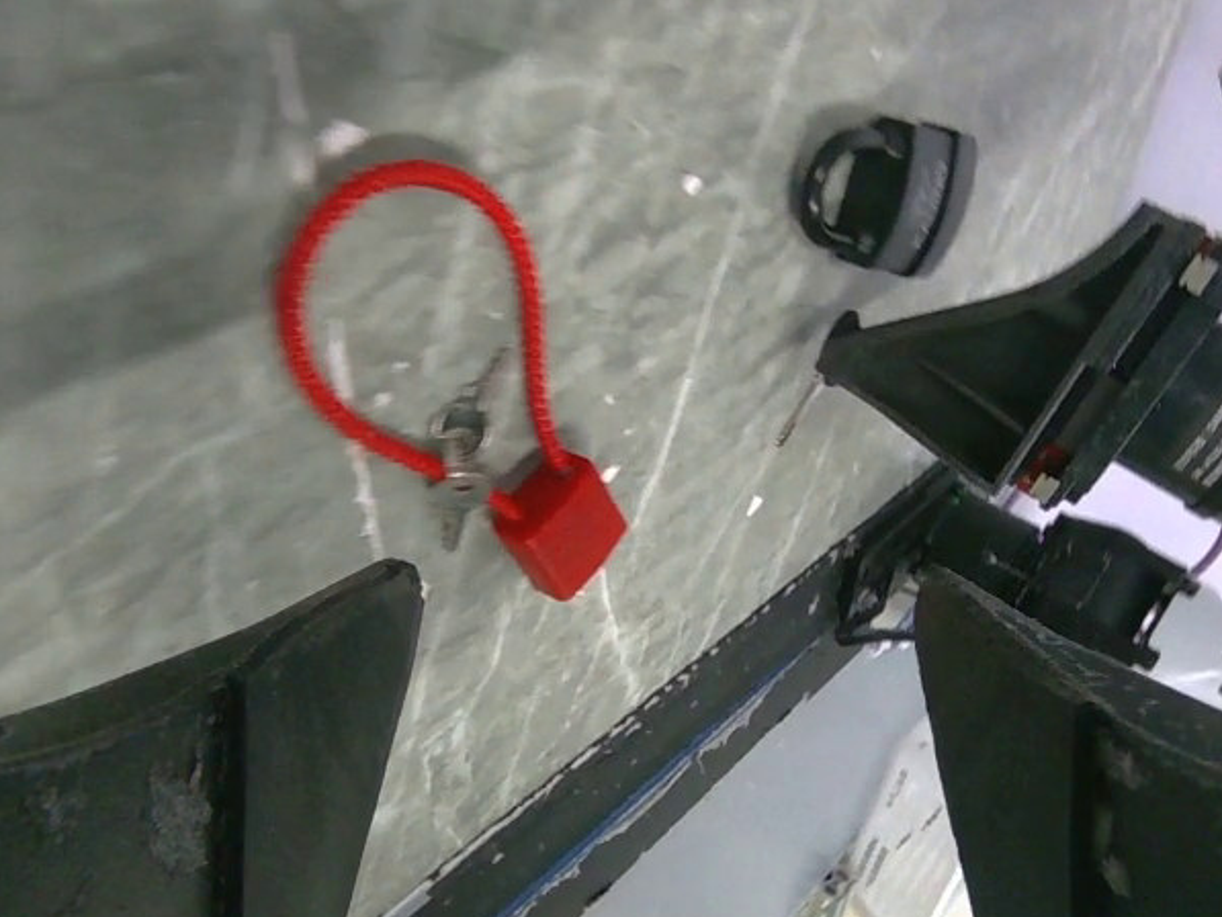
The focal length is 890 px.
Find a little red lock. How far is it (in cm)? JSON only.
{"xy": [565, 531], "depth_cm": 25.6}
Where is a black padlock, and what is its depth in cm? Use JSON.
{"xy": [891, 226], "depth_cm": 31.7}
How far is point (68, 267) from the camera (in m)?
0.148
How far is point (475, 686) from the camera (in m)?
0.288
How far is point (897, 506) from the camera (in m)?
0.525
